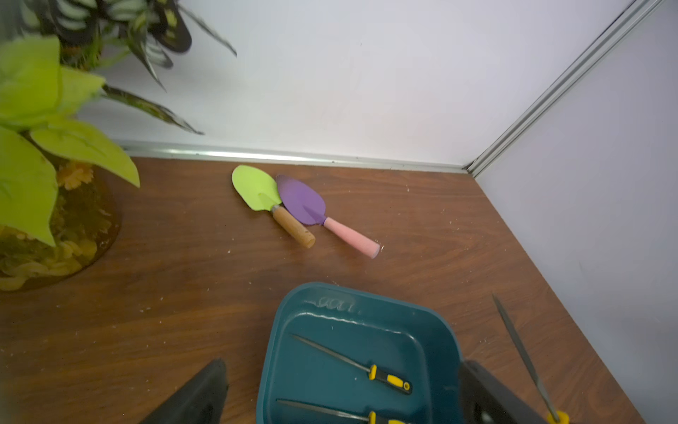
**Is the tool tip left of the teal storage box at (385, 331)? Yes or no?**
yes

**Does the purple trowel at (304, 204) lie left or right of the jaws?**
left

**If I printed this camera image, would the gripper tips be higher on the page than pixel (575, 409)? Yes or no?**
yes

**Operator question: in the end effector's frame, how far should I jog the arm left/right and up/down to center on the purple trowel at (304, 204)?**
left: 0.06 m and down: 0.06 m

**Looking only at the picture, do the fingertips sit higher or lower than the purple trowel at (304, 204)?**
lower

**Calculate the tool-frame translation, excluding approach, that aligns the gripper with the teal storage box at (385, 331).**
right: 0.07 m and down: 0.20 m

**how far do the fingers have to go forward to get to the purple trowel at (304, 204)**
roughly 0.33 m

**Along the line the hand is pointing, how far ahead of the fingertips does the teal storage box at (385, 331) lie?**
roughly 0.19 m

